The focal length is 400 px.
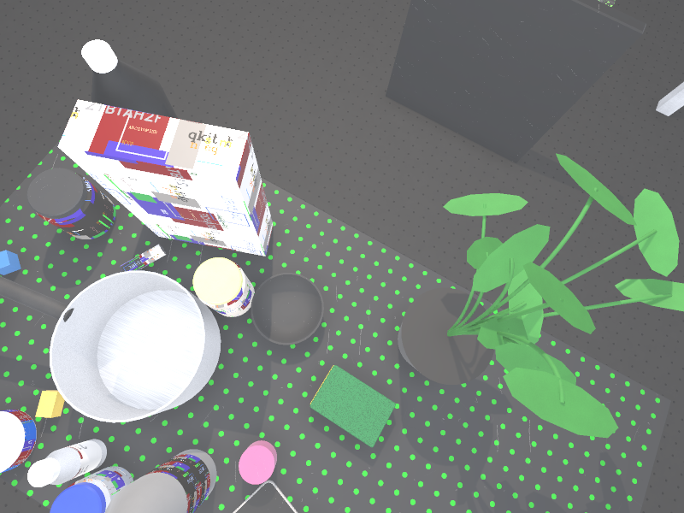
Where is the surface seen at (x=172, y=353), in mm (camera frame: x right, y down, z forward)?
(-272, 156, 647)

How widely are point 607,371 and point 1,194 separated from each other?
2085 mm

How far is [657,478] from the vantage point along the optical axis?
149.7 centimetres

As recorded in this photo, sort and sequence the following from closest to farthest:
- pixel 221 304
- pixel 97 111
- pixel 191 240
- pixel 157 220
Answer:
pixel 97 111 → pixel 221 304 → pixel 157 220 → pixel 191 240

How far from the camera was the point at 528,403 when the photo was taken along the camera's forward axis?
0.923ft

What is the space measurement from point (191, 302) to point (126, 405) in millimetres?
180

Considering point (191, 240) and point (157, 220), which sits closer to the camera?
point (157, 220)

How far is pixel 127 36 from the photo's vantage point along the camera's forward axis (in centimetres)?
186.1

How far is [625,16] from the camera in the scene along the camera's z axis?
1.133 metres

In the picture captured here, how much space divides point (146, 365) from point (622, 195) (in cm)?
202.1

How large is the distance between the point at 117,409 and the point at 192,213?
30.3 cm

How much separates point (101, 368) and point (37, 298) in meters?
0.152

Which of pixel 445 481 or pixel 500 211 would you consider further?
pixel 445 481

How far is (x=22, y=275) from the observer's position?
667 mm

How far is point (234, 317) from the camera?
2.210 ft

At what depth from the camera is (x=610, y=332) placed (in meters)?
1.640

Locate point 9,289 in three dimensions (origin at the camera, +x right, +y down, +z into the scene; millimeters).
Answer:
(-442, 44, 537)

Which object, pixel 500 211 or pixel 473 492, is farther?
pixel 473 492

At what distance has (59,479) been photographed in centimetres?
50.7

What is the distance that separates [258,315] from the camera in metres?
0.660

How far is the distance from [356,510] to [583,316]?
468mm

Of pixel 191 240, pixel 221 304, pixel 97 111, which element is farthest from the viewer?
pixel 191 240

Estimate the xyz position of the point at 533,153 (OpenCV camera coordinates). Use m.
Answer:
(0.875, -0.472, 1.847)
